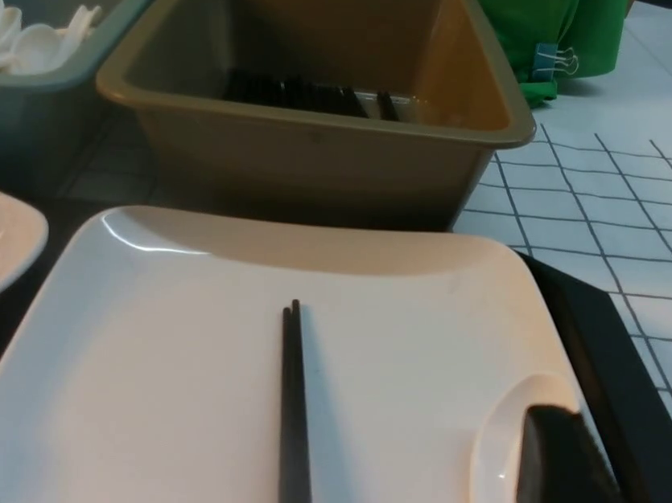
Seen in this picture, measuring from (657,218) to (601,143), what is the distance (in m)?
0.122

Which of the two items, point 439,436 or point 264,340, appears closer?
point 439,436

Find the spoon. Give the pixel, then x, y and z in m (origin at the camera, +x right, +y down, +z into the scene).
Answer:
(494,439), at (0.068, 0.080, 0.307)

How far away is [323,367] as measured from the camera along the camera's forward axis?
33.7 cm

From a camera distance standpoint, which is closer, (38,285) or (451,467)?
(451,467)

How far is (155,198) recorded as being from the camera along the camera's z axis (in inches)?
18.01

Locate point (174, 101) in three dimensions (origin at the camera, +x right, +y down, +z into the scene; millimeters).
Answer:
(-78, -73, 362)

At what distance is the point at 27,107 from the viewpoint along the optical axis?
37.4 centimetres

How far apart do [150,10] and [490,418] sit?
328mm

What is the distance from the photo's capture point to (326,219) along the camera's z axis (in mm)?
420

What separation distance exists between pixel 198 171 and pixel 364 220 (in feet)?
0.317

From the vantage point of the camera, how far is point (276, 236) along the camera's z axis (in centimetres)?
39.5

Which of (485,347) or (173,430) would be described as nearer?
(173,430)

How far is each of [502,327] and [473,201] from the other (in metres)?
0.154

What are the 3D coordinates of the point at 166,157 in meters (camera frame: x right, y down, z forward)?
(-0.089, -0.050, 0.390)

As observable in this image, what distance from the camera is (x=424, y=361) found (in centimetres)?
34.7

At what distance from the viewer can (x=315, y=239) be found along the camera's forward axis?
396 millimetres

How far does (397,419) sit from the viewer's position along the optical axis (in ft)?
1.034
